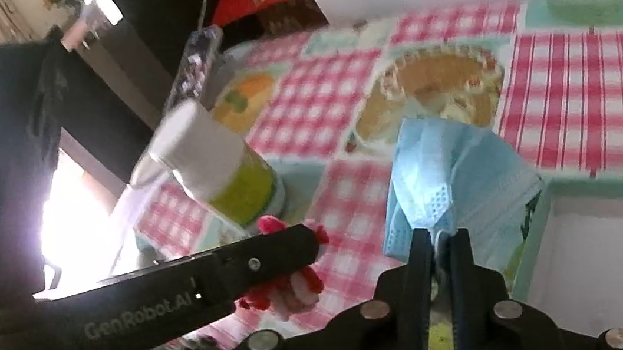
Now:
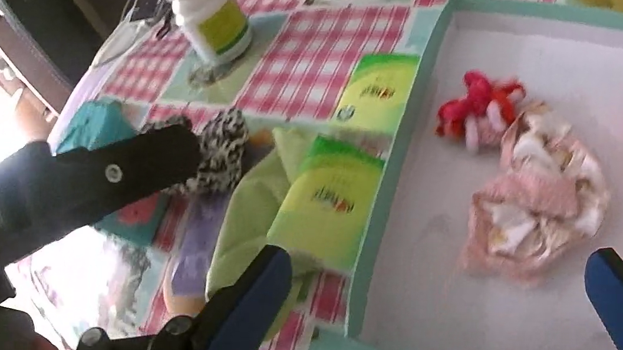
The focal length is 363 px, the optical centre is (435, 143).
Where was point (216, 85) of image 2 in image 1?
hidden
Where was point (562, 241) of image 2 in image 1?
out of view
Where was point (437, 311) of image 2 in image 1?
out of view
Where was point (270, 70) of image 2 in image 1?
hidden
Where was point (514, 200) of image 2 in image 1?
out of view
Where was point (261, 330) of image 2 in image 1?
on the gripper
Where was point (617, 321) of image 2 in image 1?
on the gripper
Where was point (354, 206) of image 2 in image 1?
out of view
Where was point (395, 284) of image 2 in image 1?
out of view
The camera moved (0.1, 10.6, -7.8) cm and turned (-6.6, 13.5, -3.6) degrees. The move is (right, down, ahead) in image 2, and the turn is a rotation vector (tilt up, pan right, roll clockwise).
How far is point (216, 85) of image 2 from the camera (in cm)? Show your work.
Match in image 1: hidden, so can't triangulate
Depth by eye ≈ 28.0 cm
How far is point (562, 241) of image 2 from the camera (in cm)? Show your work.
Match in image 1: out of view, so can't triangulate
Depth by eye ≈ 15.5 cm
